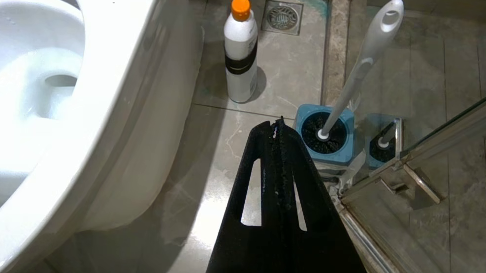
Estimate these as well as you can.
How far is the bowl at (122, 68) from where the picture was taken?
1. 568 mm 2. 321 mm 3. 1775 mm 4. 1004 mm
2.
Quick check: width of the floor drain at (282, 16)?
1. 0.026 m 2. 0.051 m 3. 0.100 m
3.
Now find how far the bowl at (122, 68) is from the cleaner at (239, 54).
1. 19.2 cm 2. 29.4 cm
2.
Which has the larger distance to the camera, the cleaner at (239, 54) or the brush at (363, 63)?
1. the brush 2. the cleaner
2.
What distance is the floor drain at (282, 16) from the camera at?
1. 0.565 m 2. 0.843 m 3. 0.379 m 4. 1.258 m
2.
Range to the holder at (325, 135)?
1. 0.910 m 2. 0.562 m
2.
